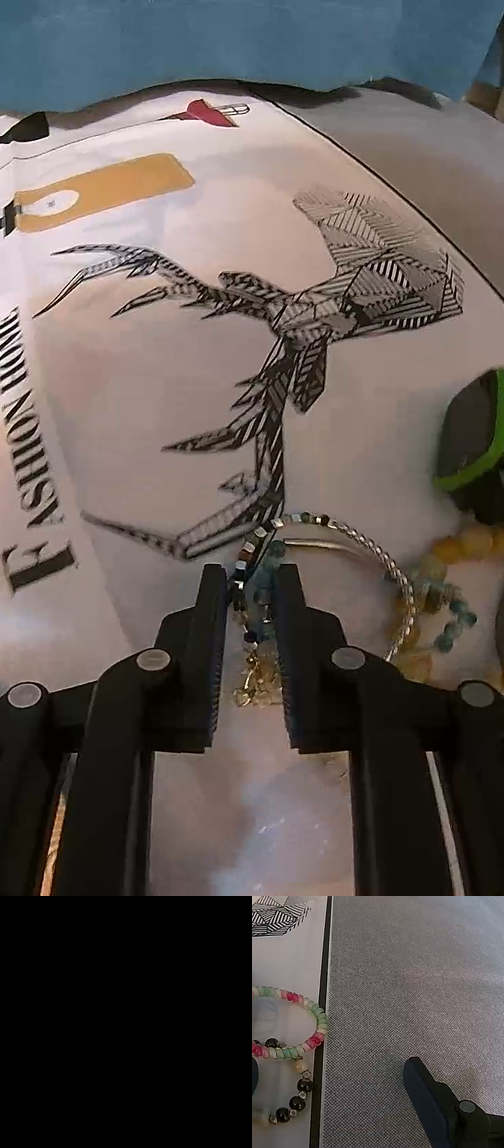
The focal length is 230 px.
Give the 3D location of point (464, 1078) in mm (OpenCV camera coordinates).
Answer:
(54, 35, 132)

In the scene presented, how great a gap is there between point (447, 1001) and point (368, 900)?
0.144 meters

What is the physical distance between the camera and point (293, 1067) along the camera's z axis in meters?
0.118

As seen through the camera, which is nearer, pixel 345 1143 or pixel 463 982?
pixel 345 1143

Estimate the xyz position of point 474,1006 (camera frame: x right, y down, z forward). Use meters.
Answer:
(0.074, -0.010, 0.165)

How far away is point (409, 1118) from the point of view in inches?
4.56

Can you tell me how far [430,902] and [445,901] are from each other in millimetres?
26

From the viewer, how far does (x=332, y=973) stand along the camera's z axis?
16.0 centimetres

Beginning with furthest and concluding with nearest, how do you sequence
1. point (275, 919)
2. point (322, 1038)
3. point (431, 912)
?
point (431, 912), point (275, 919), point (322, 1038)

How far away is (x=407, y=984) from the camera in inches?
6.52

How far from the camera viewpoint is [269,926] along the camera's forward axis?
0.595ft

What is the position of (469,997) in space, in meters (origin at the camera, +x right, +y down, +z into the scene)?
(0.072, -0.017, 0.169)

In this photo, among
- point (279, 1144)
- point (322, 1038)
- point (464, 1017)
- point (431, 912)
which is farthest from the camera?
point (431, 912)

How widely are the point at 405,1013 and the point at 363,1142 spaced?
0.084m

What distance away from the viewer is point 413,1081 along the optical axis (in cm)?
10.5

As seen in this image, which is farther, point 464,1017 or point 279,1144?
point 464,1017

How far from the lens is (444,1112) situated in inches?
2.99

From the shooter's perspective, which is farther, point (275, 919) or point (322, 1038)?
point (275, 919)

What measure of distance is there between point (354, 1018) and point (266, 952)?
0.091 m

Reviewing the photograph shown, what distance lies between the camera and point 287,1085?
11.3 cm

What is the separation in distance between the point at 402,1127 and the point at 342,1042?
0.059 metres

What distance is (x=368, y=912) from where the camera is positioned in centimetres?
21.2
